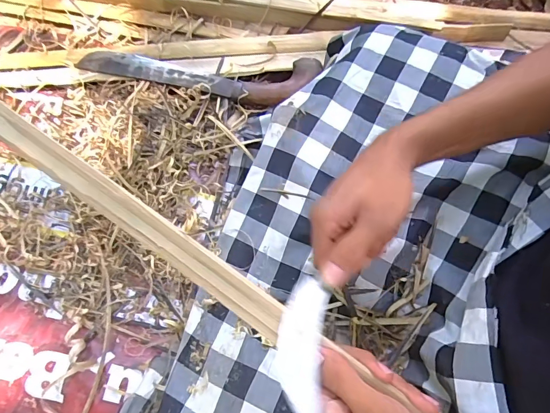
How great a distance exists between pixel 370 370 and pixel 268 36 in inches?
20.10

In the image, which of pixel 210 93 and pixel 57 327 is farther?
pixel 210 93

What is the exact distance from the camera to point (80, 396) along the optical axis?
44.7cm

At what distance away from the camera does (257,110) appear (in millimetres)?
580

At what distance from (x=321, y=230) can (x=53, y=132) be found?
0.48m

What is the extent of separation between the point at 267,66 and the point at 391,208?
380 mm

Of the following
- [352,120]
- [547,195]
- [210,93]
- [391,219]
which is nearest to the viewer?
[391,219]

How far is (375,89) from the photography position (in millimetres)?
464

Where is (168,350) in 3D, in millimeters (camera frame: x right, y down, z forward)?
(-134, 180, 476)

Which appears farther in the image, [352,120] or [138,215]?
[352,120]

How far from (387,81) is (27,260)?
0.52m

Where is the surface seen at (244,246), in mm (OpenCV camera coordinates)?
(-35, 46, 435)

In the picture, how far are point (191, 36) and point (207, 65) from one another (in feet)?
0.22

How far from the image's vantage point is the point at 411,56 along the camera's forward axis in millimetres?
464

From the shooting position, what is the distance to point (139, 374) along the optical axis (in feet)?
1.50

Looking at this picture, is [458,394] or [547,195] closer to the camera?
[458,394]

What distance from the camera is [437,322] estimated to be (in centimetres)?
39.9

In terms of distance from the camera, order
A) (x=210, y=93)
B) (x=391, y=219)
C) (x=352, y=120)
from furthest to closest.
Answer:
(x=210, y=93) > (x=352, y=120) > (x=391, y=219)

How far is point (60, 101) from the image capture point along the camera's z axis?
60.6 centimetres

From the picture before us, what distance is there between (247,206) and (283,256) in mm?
73

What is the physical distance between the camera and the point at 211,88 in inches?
22.94

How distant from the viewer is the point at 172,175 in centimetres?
54.6

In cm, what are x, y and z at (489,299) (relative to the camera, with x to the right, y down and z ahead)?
(18.2, 7.9, 32.4)
